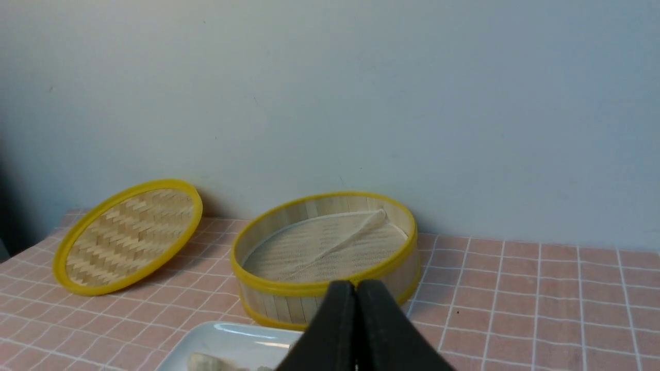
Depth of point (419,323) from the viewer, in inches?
Around 22.0 inches.
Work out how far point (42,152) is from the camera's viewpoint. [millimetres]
Around 1048 millimetres.
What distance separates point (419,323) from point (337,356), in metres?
Around 0.505 metres.
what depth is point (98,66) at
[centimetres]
Around 86.6 centimetres.
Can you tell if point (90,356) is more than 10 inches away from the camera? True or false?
True.
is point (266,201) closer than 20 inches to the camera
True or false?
False.
